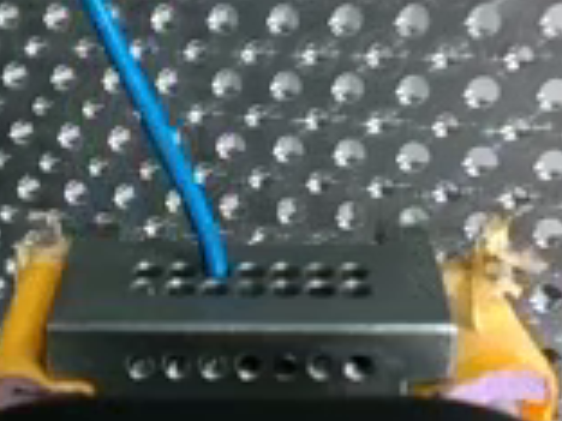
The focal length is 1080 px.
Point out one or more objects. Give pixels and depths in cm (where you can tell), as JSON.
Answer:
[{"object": "blue cable", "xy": [106, 34]}, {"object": "grey connector block", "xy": [243, 314], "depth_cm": 11.7}]

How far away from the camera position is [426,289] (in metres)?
0.123

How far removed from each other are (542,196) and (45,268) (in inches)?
8.39

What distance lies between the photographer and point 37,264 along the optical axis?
130 millimetres

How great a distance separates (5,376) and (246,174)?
0.769 ft

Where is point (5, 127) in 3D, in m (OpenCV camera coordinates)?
(-0.098, -0.029, 0.380)

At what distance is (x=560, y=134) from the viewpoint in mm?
309

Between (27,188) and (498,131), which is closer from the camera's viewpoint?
(498,131)

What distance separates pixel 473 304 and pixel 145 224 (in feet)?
0.817

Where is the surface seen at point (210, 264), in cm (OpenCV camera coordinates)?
(-0.8, 0.6, 12.5)

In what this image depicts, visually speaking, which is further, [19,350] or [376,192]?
[376,192]

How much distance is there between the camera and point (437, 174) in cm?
32.6

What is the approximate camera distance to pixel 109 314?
117 mm

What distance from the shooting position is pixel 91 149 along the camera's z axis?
369mm

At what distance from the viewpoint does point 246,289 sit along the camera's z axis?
4.84 inches

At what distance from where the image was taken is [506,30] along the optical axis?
1.004 feet

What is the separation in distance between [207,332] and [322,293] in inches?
0.59
